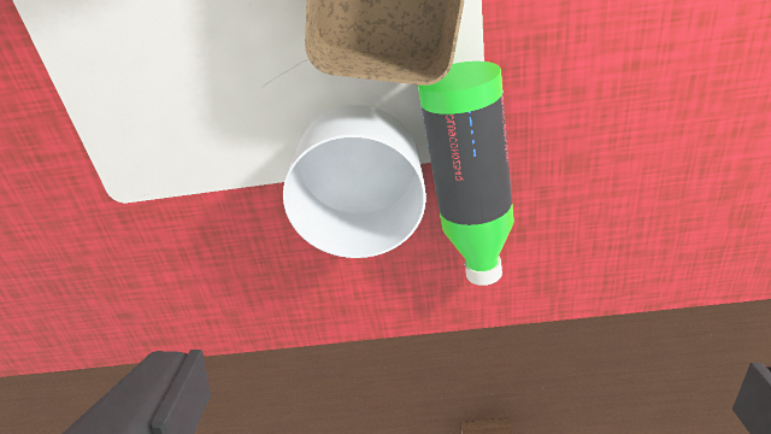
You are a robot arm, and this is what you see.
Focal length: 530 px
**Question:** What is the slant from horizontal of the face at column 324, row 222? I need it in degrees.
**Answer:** About 88 degrees

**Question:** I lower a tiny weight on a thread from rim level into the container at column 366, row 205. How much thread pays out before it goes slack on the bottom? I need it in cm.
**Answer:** About 5.7 centimeters

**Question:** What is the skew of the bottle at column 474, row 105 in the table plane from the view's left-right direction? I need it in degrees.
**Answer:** About 79 degrees

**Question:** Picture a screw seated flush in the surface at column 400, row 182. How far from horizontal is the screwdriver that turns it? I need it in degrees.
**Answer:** About 90 degrees

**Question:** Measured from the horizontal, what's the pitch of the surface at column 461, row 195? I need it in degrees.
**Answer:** About 23 degrees

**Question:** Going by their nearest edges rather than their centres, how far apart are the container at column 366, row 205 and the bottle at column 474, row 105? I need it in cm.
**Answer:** About 0.8 centimeters

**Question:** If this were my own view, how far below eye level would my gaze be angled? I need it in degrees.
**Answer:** About 57 degrees

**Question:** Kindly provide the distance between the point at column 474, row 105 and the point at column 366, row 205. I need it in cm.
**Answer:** About 13.9 centimeters

